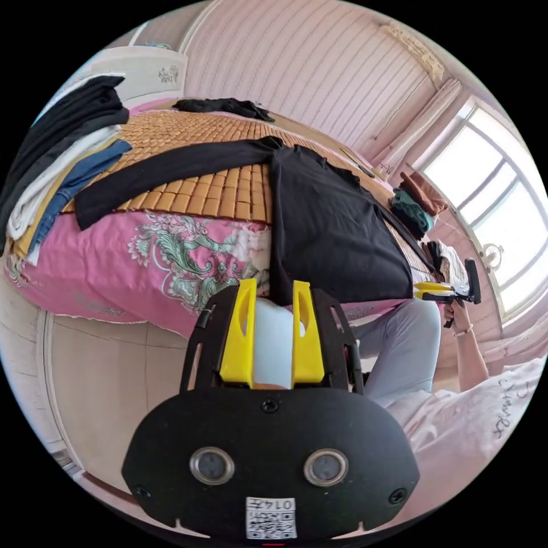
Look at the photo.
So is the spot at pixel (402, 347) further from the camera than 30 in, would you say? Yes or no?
No
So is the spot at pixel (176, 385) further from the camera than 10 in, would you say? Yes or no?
Yes
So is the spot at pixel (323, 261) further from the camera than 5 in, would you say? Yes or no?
Yes
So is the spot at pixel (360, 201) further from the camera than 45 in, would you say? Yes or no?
No
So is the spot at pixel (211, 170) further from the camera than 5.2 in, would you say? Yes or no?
Yes
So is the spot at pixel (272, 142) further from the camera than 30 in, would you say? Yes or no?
No
